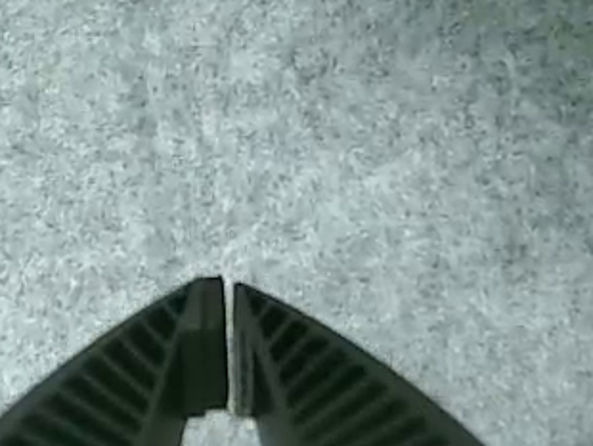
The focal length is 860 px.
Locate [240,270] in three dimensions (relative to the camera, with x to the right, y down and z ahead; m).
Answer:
(-0.014, 0.012, 0.217)

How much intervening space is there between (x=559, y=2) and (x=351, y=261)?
0.078m

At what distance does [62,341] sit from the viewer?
22.6cm

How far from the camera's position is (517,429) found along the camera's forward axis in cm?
22.0

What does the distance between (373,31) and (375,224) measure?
4.7 centimetres

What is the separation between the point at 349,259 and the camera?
214 millimetres

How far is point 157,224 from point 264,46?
5.2 cm

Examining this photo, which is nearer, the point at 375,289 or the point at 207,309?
the point at 207,309

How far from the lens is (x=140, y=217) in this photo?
0.712ft

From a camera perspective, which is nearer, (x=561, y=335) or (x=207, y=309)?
(x=207, y=309)

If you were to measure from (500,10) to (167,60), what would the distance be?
0.080 metres

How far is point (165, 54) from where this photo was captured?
0.681 ft

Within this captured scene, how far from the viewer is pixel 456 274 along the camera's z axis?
0.213 meters

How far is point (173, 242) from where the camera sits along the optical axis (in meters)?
0.218

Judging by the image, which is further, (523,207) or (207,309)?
(523,207)

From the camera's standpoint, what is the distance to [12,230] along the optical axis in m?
0.220

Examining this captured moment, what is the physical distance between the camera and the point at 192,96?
20.9 cm

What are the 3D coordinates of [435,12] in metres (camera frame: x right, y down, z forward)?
(0.033, -0.049, 0.200)

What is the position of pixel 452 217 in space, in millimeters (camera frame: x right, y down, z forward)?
(38, -1, 210)

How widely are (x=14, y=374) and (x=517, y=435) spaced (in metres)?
0.130

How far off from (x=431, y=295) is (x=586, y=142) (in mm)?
52
